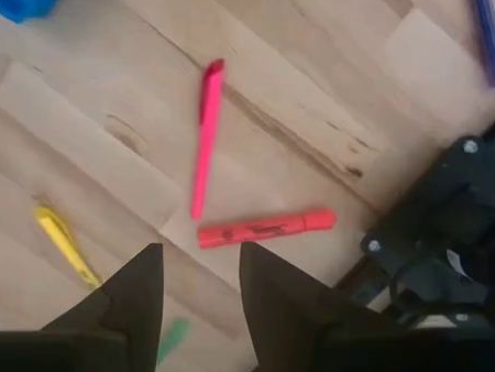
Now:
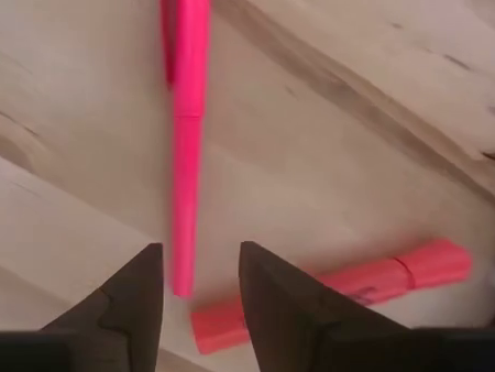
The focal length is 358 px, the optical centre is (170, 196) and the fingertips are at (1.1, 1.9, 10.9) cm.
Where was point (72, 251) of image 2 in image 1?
[146, 191]
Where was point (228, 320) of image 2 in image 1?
[217, 233]
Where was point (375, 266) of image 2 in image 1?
[290, 217]
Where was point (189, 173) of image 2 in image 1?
[205, 161]
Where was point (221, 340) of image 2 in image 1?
[212, 242]
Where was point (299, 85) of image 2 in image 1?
[258, 128]
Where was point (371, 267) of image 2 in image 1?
[287, 217]
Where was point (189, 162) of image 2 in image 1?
[205, 156]
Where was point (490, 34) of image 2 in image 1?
[346, 114]
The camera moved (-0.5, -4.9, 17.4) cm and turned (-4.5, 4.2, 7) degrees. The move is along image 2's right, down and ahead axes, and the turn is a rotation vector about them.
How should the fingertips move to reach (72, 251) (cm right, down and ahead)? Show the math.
Same point in image 1: (146, 191)
Lens distortion: small
Corrected for the turn = (146, 191) rotated by (4.5, -4.2, -7) degrees = (117, 167)
Parallax in y = 167 − 251 = -84 px
Pixels from centre = 167 − 196 = -29 px
Depth = (focal length × move down − pixels from centre × move ahead) / parallax = (358 × (-4.9) − (-29) × 17.4) / (-84) = (-1754.2 − (-504.6)) / (-84) = -1249.6 / (-84) = 14.9 cm
Right of the camera = (x − centre x) × depth / focal length = (72 − 170) × 14.9 / 358 = -4.1 cm
Down from the camera = (y − centre y) × depth / focal length = (251 − 196) × 14.9 / 358 = 2.3 cm
From the fingertips = (right, down, depth) − fingertips = (-4.1, 2.3, 14.9) − (1.1, 1.9, 10.9) = (-5.2, 0.4, 4.0) cm
Would the fingertips close on that exact spot? no
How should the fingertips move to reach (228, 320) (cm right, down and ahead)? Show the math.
Same point in image 1: (217, 233)
Lens distortion: small
Corrected for the turn = (217, 233) rotated by (4.5, -4.2, -7) degrees = (193, 200)
Parallax in y = 200 − 320 = -120 px
Pixels from centre = 200 − 196 = 4 px
Depth = (focal length × move down − pixels from centre × move ahead) / parallax = (358 × (-4.9) − 4 × 17.4) / (-120) = (-1754.2 − 69.6) / (-120) = -1823.8 / (-120) = 15.2 cm
Right of the camera = (x − centre x) × depth / focal length = (228 − 170) × 15.2 / 358 = 2.5 cm
Down from the camera = (y − centre y) × depth / focal length = (320 − 196) × 15.2 / 358 = 5.3 cm
From the fingertips = (right, down, depth) − fingertips = (2.5, 5.3, 15.2) − (1.1, 1.9, 10.9) = (1.4, 3.4, 4.3) cm
Would the fingertips close on that exact spot? no
